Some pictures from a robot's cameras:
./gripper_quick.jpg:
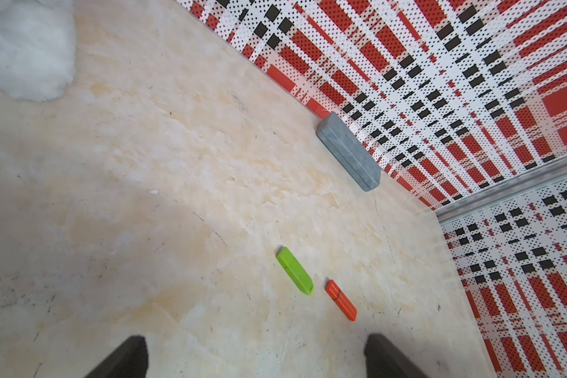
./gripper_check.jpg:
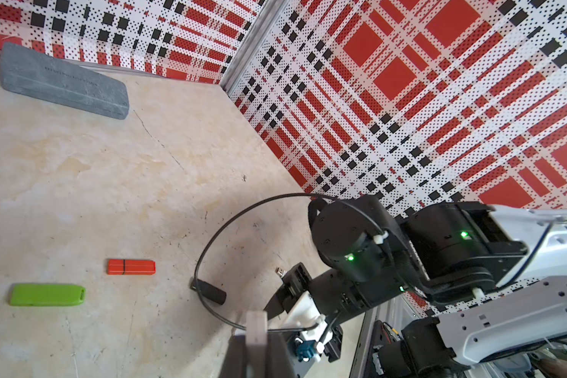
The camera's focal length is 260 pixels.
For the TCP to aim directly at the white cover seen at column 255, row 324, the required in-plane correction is 0.0 centimetres to the right and 0.6 centimetres up.
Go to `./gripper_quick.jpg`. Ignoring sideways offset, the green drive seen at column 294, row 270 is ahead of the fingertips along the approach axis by 17.6 centimetres.
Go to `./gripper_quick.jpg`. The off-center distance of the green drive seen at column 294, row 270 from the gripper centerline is 4.7 centimetres to the right.
